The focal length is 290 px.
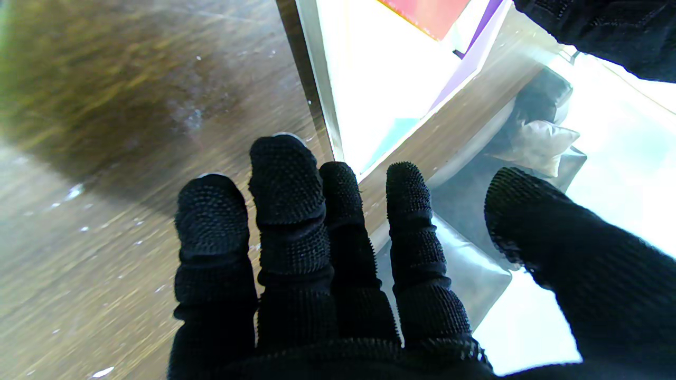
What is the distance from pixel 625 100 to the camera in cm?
73.8

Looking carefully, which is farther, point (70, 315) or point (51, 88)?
point (70, 315)

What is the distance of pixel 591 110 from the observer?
2.357ft

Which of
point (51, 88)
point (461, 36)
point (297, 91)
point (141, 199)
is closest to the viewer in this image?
point (51, 88)

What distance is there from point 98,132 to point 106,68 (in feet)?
0.056

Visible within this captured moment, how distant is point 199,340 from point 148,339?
4.78 inches

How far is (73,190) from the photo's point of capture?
77 millimetres

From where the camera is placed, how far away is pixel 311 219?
70 millimetres

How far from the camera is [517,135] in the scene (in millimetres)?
652

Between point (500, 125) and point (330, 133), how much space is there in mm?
629

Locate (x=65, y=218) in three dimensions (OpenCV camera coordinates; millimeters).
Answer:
(-79, 9, 81)

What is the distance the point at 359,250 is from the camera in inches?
4.26

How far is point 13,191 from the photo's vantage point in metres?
0.067

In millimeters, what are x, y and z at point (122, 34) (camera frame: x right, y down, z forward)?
(-49, -34, 63)

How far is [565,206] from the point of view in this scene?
65 millimetres

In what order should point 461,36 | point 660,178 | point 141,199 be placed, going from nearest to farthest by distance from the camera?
point 141,199, point 461,36, point 660,178

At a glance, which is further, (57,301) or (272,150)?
(57,301)

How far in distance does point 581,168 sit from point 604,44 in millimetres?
653

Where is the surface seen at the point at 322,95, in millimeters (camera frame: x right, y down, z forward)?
(-10, -41, 129)

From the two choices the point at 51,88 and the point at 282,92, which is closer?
the point at 51,88

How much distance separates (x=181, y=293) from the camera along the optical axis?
0.249 ft

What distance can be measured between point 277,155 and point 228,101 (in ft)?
0.143

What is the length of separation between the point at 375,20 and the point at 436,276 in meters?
0.100
